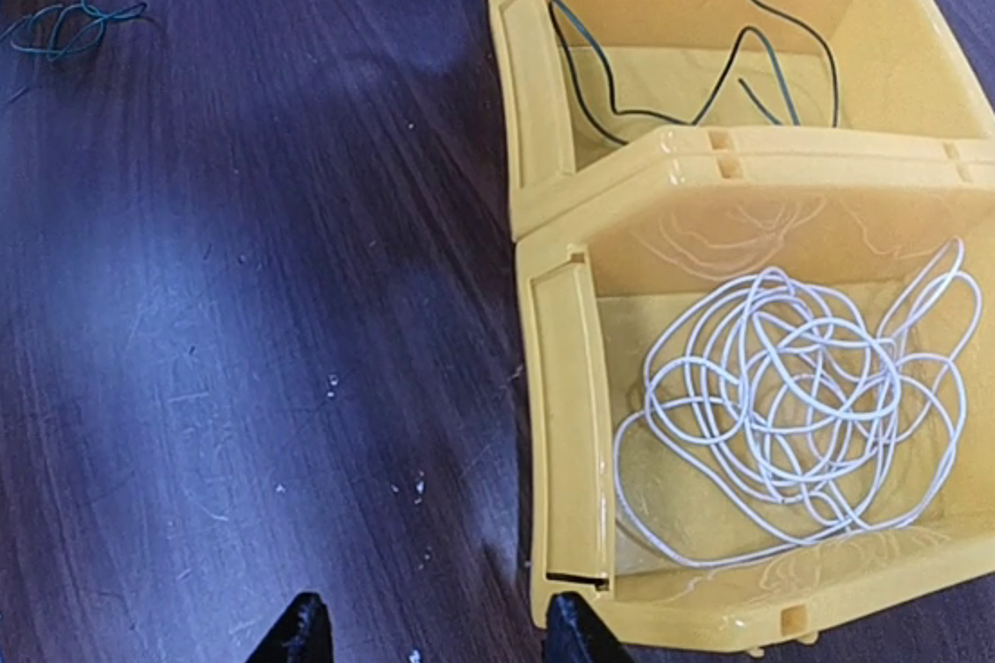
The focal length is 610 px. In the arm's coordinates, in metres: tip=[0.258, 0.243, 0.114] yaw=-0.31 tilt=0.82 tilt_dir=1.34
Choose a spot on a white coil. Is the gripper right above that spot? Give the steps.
White coil: pixel (785, 379)
Going straight down, the gripper lands at: (463, 584)
Gap right in the picture: about 0.115 m
Gap up in the picture: about 0.060 m
Picture right, in the arm's axes = (cos(yaw), sin(yaw)) = (cos(-0.31), sin(-0.31)) = (0.952, -0.305)
Picture up, in the arm's axes = (-sin(yaw), cos(yaw)) = (0.305, 0.952)
Move = gap right * picture right + gap up * picture up = 0.115 * (0.952, -0.305) + 0.060 * (0.305, 0.952) = (0.128, 0.022) m
Goal = tip + move = (0.258, 0.243) + (0.128, 0.022) = (0.386, 0.265) m
Length of the move = sqrt(0.128^2 + 0.022^2) = 0.130 m
Lined up (within 0.02 m)? 0.130 >= 0.02, so no
